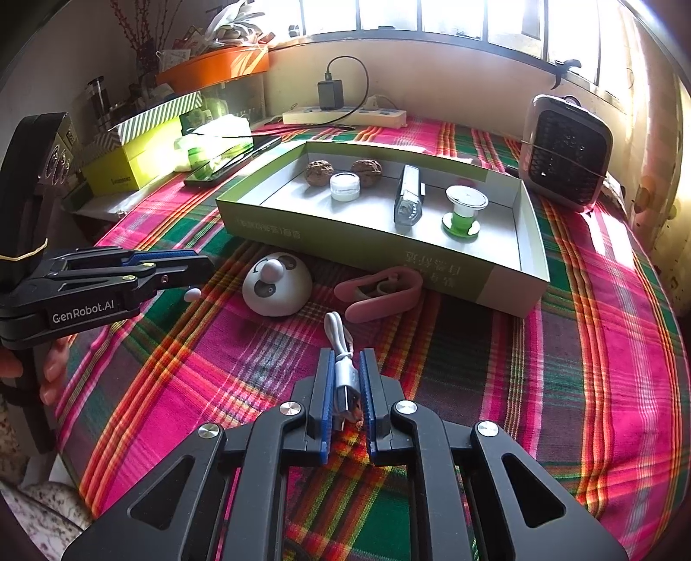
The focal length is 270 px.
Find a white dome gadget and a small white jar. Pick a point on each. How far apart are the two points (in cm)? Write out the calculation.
White dome gadget: at (277, 285), depth ~ 15.2 cm
Small white jar: at (344, 187), depth ~ 22.6 cm
Offset in the image plane ~ 9.8 cm
Depth offset = 22.6 - 15.2 = 7.4 cm
Distance = sqrt(offset in the image plane**2 + depth offset**2) = sqrt(9.8**2 + 7.4**2) = 12.3 cm
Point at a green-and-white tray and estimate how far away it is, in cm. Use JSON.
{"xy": [346, 240], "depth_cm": 16.1}
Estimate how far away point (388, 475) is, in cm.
9.5
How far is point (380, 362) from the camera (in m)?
0.135
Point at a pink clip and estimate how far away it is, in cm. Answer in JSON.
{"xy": [380, 291], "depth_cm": 15.1}
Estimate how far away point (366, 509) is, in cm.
8.6
